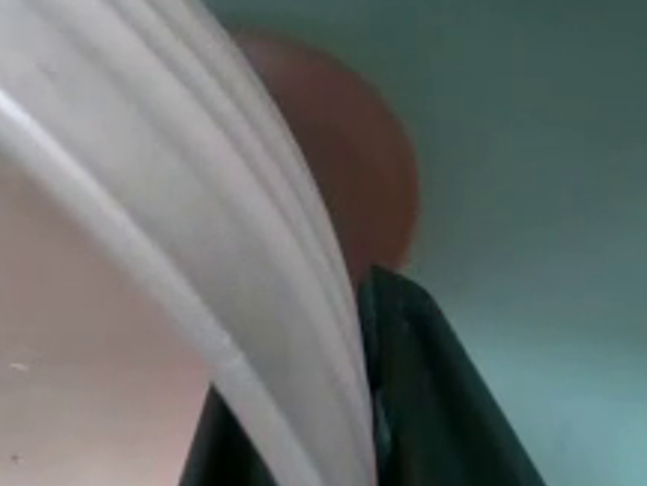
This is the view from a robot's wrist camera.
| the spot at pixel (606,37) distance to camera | 38.5cm. |
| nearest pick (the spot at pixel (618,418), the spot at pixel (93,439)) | The spot at pixel (93,439). |
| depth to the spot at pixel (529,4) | 39.7cm. |
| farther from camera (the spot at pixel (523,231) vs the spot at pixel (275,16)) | The spot at pixel (275,16). |
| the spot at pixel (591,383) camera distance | 29.8cm. |
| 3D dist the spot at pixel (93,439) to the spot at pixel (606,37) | 29.9cm. |
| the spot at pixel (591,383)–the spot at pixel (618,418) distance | 1.4cm. |
